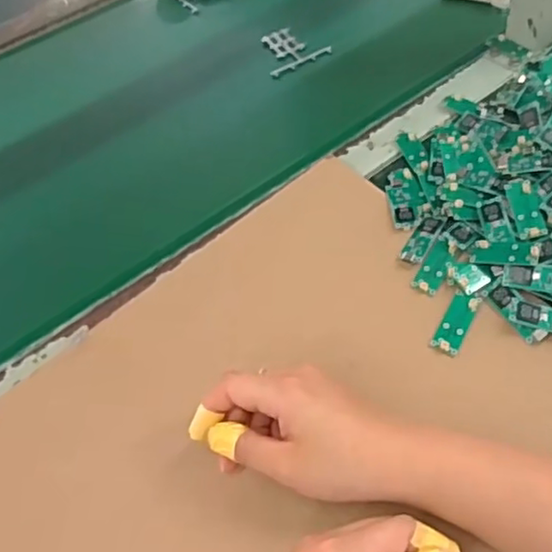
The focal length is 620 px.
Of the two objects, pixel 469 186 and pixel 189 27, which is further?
pixel 189 27

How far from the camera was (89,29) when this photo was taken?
2.392ft

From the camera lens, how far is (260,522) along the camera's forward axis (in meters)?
0.375

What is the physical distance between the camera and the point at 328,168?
1.718 ft

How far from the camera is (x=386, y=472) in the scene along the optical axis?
0.332 metres

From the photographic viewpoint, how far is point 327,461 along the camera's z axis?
335 millimetres

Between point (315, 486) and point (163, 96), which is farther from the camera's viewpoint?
point (163, 96)

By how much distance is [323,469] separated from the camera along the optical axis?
1.099 feet

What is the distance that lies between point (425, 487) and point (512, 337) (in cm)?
13.1

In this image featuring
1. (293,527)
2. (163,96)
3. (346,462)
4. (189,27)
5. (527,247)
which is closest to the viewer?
(346,462)

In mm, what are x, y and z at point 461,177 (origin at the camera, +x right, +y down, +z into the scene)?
(148, -78, 480)

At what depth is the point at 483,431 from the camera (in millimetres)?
381

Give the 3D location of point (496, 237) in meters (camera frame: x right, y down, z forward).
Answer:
(0.161, -0.028, 0.439)

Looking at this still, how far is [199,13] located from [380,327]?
473 mm

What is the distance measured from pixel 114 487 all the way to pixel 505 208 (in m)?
0.320

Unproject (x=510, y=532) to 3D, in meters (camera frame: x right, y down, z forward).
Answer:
(0.119, 0.129, 0.315)

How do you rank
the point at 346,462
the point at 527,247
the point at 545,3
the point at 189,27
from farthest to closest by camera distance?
the point at 189,27
the point at 545,3
the point at 527,247
the point at 346,462

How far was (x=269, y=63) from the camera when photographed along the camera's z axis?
0.637 metres

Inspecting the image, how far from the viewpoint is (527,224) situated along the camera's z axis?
43.2 cm

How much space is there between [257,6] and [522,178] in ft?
1.326

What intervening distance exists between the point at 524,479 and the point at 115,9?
66.9 cm

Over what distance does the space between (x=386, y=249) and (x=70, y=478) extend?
257mm
